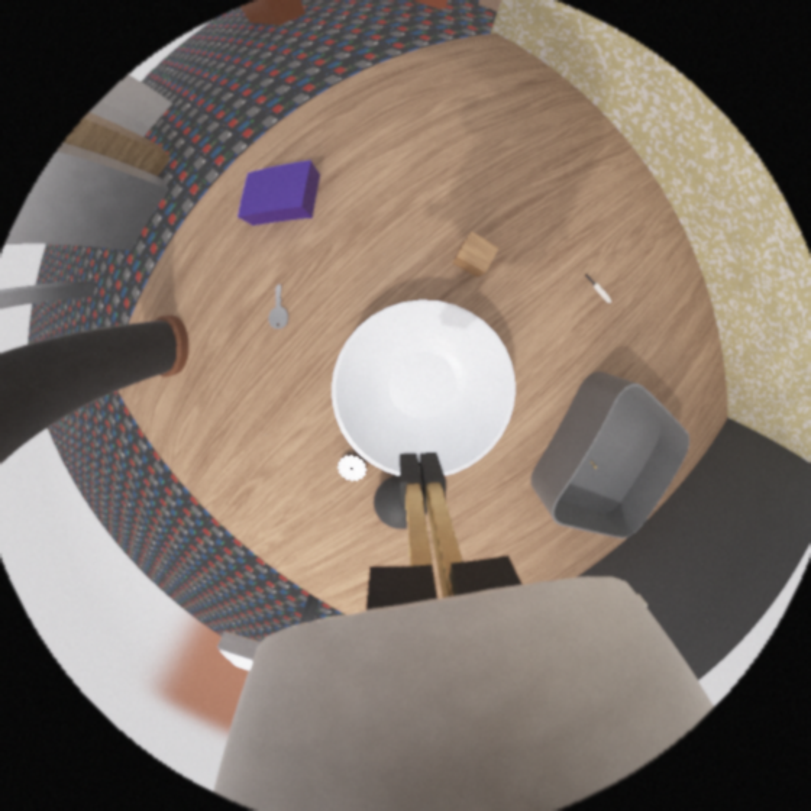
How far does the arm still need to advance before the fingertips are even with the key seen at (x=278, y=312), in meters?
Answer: Roughly 0.162 meters ahead of the tips.
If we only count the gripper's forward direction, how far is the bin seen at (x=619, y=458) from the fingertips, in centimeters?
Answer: Close to 15.1 centimeters.
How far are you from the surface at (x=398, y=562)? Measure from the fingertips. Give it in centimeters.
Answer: I'd put it at 32.8 centimeters.
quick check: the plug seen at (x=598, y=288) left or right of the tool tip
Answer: From what I can see, right.
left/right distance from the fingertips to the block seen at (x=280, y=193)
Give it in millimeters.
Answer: Approximately 135 millimeters to the left.
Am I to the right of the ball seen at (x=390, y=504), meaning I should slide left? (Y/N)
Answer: Y
